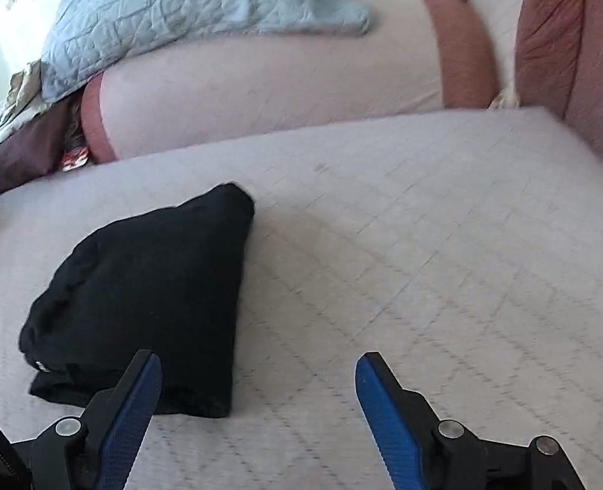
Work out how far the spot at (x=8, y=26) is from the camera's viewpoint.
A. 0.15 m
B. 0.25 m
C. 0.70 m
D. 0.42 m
C

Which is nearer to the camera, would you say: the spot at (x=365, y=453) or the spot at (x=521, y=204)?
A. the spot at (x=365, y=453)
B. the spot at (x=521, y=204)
A

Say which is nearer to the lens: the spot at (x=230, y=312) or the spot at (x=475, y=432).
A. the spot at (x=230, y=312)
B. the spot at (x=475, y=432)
B

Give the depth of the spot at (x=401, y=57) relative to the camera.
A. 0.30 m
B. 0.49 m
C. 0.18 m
B

